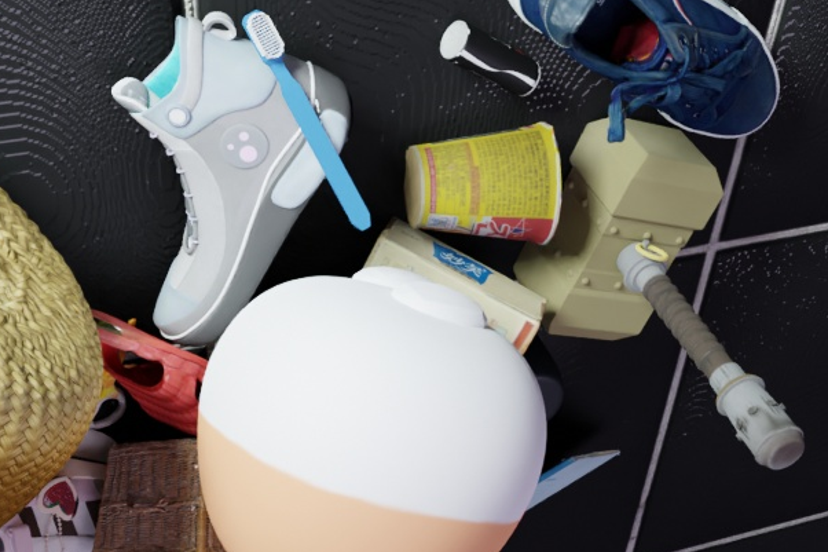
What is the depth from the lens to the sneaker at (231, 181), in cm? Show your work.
Edge pixels: (326, 71), (161, 337)
True size parallel to the image plane ≈ 23.3 cm
Apparent size = √((326 − 161)² + (337 − 71)²) = 313 px
Focal length ≈ 1260 px
Distance from the camera = focal length × true size / apparent size = 1260 × 23.3 / 313 = 93.8 cm
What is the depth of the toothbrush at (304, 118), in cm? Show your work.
Edge pixels: (251, 12), (369, 229)
True size parallel to the image plane ≈ 17.1 cm
Apparent size = √((369 − 251)² + (229 − 12)²) = 247 px
Distance from the camera = focal length × true size / apparent size = 1260 × 17.1 / 247 = 87.2 cm
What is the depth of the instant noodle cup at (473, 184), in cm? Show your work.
Edge pixels: (404, 183), (561, 183)
True size parallel to the image plane ≈ 12.8 cm
Apparent size = 561 − 404 = 157 px
Distance from the camera = focal length × true size / apparent size = 1260 × 12.8 / 157 = 102.7 cm
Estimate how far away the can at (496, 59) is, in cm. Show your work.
Edge pixels: (442, 33), (540, 82)
True size parallel to the image plane ≈ 8.5 cm
Apparent size = √((540 − 442)² + (82 − 33)²) = 110 px
Distance from the camera = focal length × true size / apparent size = 1260 × 8.5 / 110 = 97.4 cm
